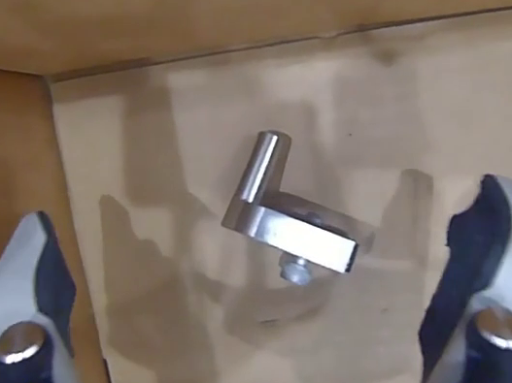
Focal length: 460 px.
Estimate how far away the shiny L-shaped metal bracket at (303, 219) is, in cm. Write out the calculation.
Real size ≈ 4.5 cm
Opposite edges: (243, 171), (354, 261)
Size in the image = √((354 − 243)² + (261 − 171)²) = 143 px
Depth = focal length × real size / size in the image = 460 × 4.5 / 143 = 14.5 cm
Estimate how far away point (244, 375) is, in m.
0.174
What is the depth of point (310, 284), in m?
0.164
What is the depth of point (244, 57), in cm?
15.2
